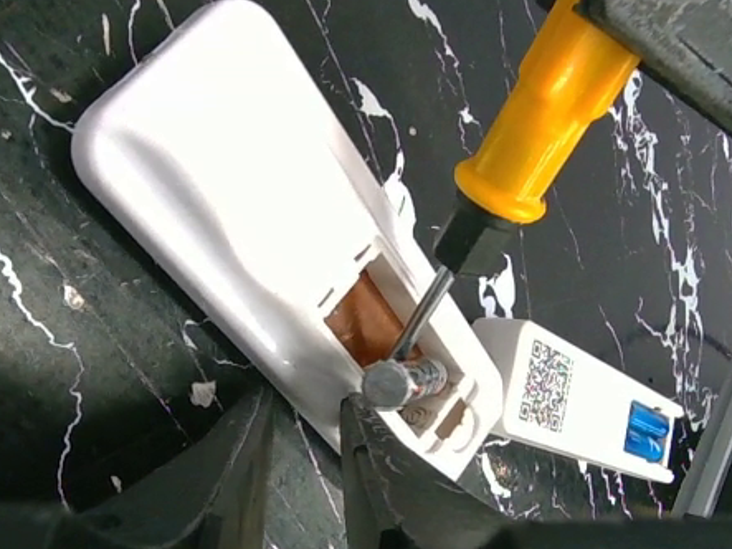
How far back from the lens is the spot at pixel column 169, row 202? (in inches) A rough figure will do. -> 5 in
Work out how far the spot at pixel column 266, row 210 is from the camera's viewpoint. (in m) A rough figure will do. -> 0.13 m
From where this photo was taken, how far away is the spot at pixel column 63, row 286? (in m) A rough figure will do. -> 0.12 m
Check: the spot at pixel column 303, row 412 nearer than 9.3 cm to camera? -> No
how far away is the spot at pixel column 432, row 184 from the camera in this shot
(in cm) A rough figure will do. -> 20 cm
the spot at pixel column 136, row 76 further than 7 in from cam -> No
